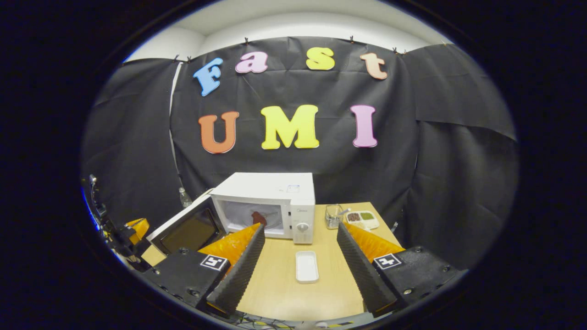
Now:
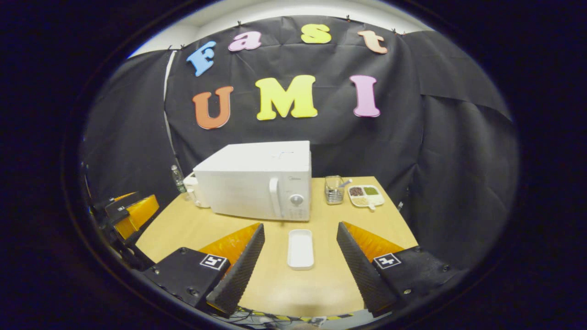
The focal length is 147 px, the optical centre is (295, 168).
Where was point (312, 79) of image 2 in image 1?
[315, 109]
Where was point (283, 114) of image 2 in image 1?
[287, 145]
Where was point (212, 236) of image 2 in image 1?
hidden
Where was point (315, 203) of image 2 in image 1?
[317, 228]
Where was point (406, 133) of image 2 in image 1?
[401, 159]
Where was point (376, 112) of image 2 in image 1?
[373, 143]
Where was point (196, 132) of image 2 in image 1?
[201, 155]
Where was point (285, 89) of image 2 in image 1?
[289, 119]
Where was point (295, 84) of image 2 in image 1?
[298, 114]
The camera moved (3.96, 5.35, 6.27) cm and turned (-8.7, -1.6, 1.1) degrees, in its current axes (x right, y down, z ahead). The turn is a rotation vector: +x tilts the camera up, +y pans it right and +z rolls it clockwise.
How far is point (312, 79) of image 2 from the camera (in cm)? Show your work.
Match in image 1: (315, 109)
Lens distortion: too large to triangulate
Depth ≈ 71.1 cm
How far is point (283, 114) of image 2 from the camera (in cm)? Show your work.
Match in image 1: (287, 145)
Lens distortion: too large to triangulate
Depth ≈ 82.4 cm
